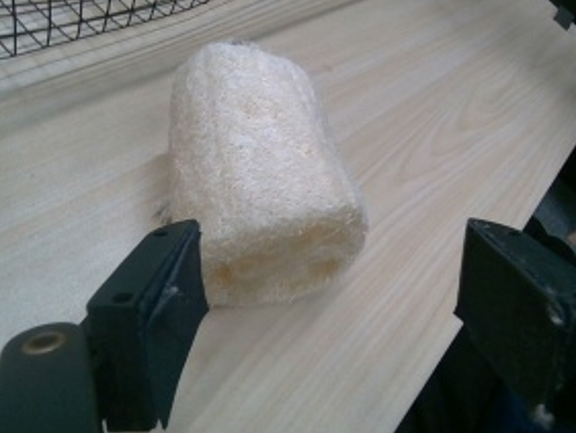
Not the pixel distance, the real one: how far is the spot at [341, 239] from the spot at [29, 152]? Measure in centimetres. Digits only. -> 12.0
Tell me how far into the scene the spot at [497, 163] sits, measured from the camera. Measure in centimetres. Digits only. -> 29.5
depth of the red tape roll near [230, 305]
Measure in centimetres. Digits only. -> not in this picture
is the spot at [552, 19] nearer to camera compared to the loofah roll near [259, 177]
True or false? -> false
